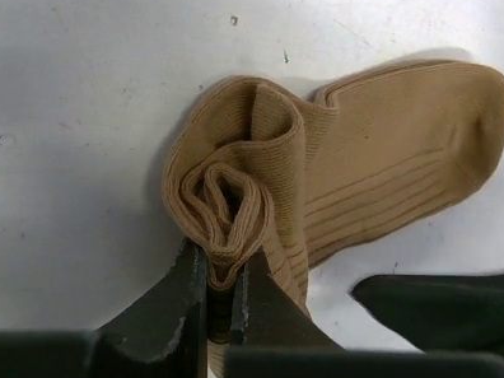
the tan sock at (275, 172) z distance from camera: 15.8 cm
the tan sock at (275, 172) left/right from fingers: 1.4 cm right
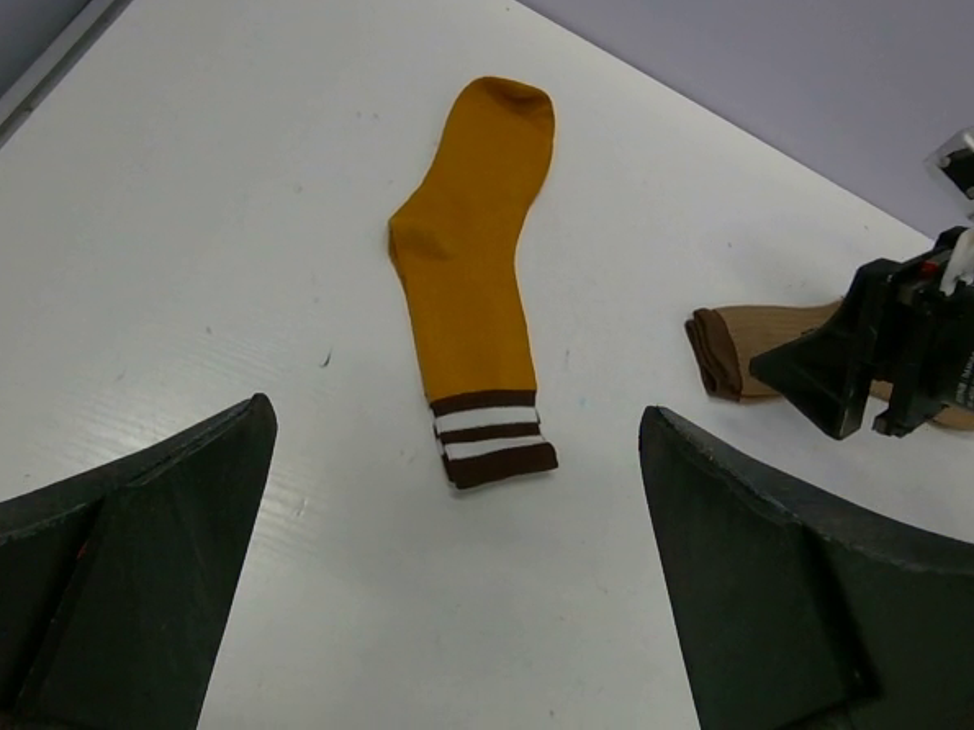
the mustard-orange sock at (455, 231) z distance from camera: 44.9 cm
the brown sock at (729, 336) left/right from fingers: 19.7 cm right
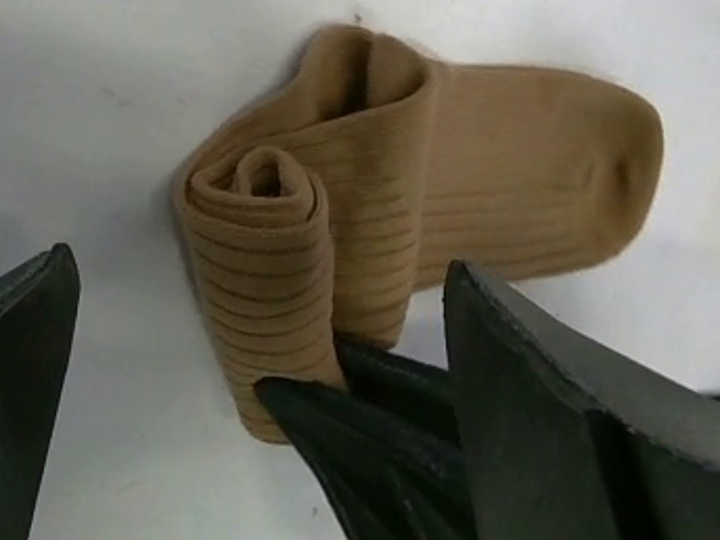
the ribbed tan-brown fabric sock at (394, 162) z distance from camera: 21.8 cm
the ribbed tan-brown fabric sock at (394, 162) left/right from fingers: 3.2 cm right
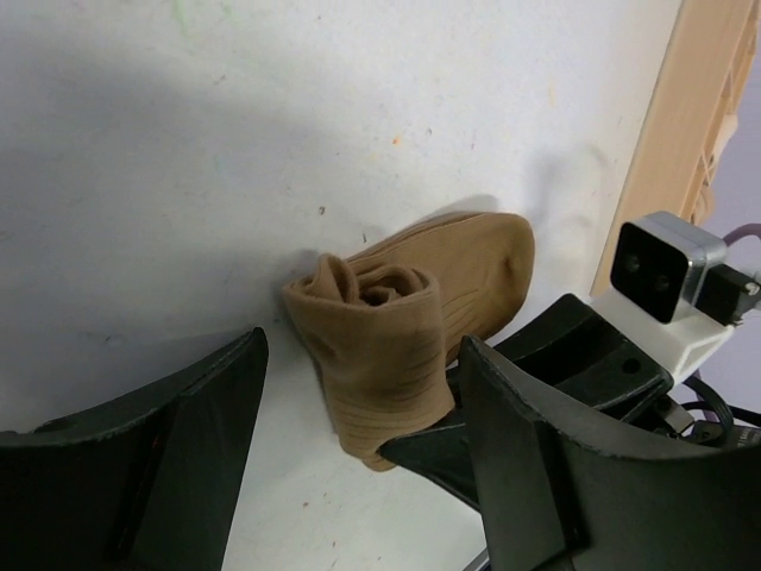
the ribbed tan-brown fabric sock at (371, 326) z distance from camera: 14.5 cm
the ribbed tan-brown fabric sock at (371, 326) left/right from fingers: 0.4 cm right
